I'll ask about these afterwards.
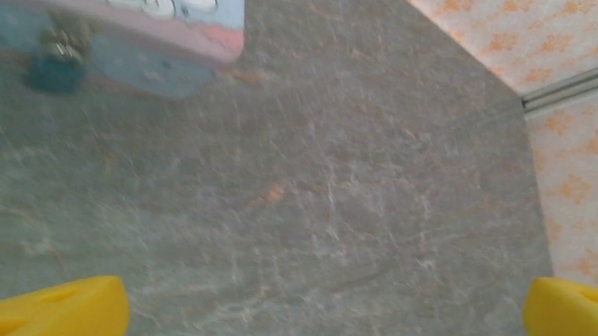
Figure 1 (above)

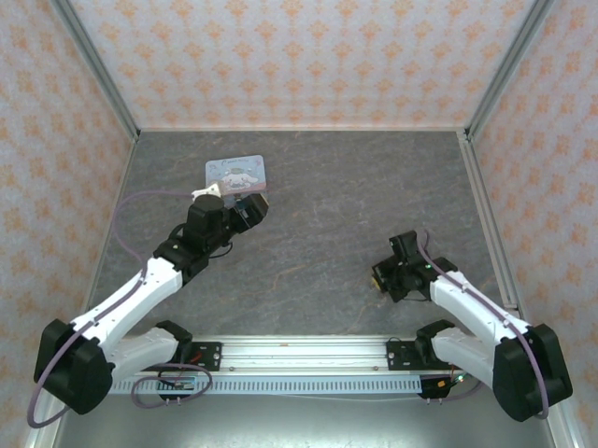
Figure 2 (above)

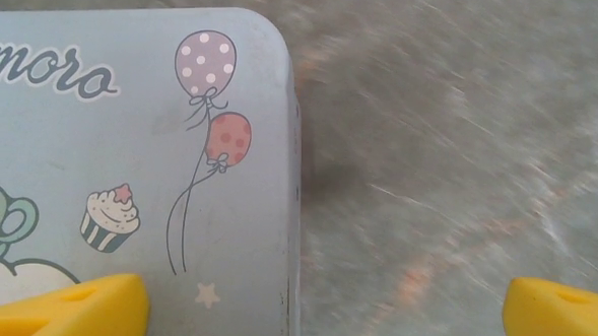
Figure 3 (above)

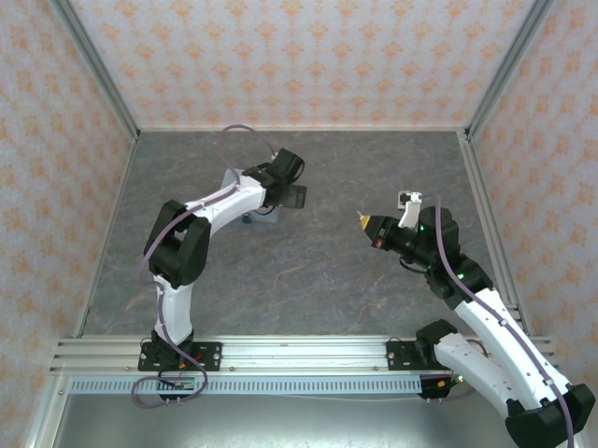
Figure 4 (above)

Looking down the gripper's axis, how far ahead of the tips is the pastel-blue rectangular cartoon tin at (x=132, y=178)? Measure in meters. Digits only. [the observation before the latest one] 0.010
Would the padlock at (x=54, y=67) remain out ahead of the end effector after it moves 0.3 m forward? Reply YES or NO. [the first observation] NO
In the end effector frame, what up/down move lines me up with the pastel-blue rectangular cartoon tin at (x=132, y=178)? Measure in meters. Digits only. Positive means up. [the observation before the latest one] 0.026
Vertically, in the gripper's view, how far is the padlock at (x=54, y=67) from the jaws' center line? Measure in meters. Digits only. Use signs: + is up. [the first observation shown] 0.019
